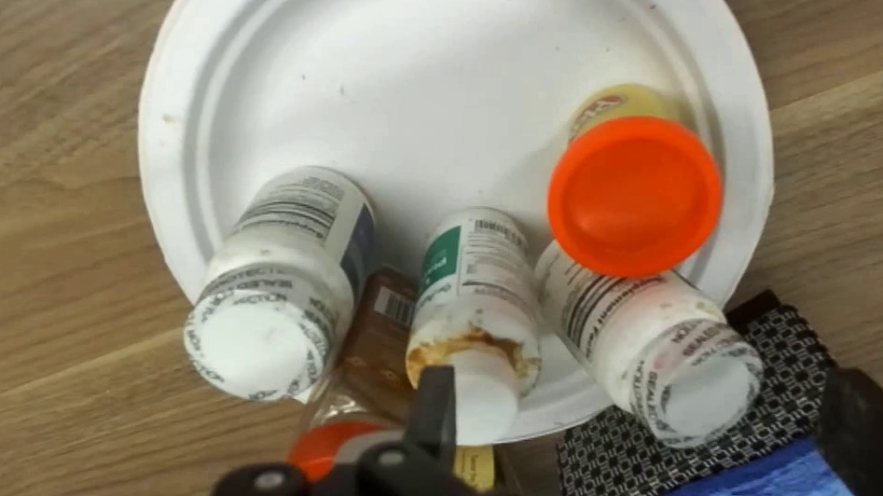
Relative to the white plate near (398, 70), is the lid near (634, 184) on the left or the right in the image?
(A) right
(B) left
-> (A)
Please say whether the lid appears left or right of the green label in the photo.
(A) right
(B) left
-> (A)
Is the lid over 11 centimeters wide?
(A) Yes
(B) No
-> (B)
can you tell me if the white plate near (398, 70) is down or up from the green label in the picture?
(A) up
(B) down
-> (A)
